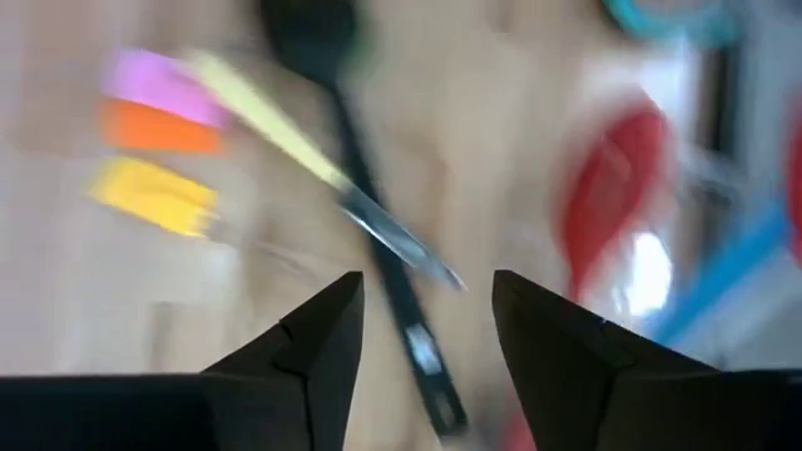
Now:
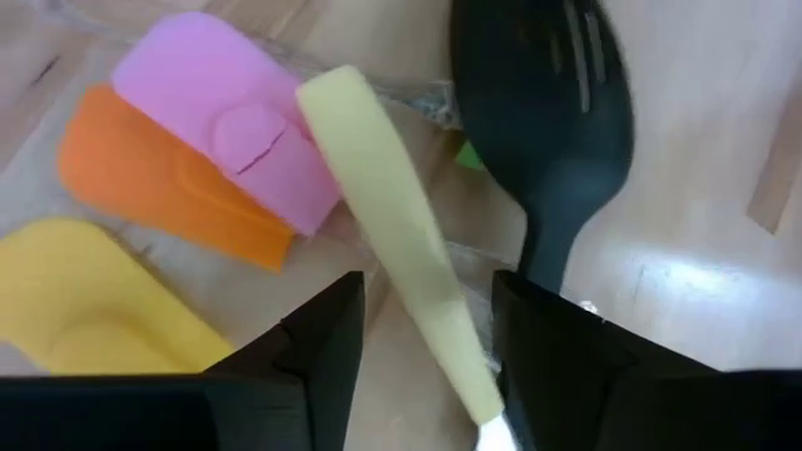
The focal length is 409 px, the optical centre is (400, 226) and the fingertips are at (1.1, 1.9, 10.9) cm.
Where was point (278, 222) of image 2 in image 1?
[207, 128]
